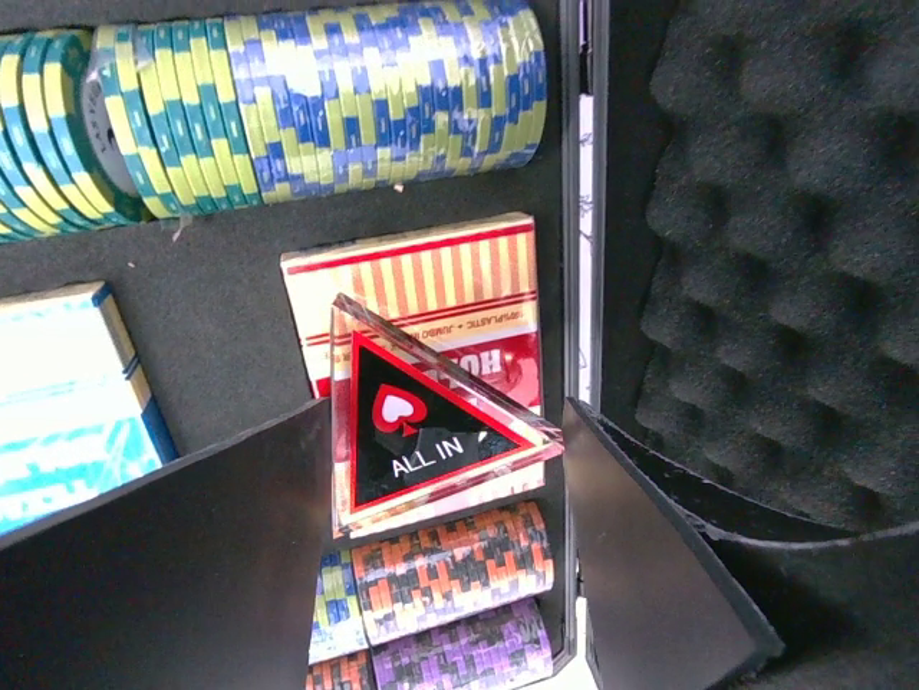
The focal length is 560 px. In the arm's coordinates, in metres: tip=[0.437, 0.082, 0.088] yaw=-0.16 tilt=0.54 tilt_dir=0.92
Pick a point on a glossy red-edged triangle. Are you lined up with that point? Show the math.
Glossy red-edged triangle: at (420, 434)
Where the gripper would land: (449, 413)
Error right in the image ≈ -0.009 m
Error up in the image ≈ -0.003 m
Image right, in the arm's axes = (cos(yaw), sin(yaw)) = (cos(-0.16), sin(-0.16)) = (0.987, -0.159)
Image up, in the arm's axes = (-sin(yaw), cos(yaw)) = (0.159, 0.987)
Move = error right × image right + error up × image up = -0.009 × (0.987, -0.159) + (-0.003) × (0.159, 0.987) = (-0.009, -0.002) m
Goal = tip + move = (0.437, 0.082) + (-0.009, -0.002) = (0.428, 0.080) m
Length of the move = √((-0.009)² + (-0.002)²) = 0.009 m
Lined up (within 0.02 m)? 0.009 < 0.02, so yes
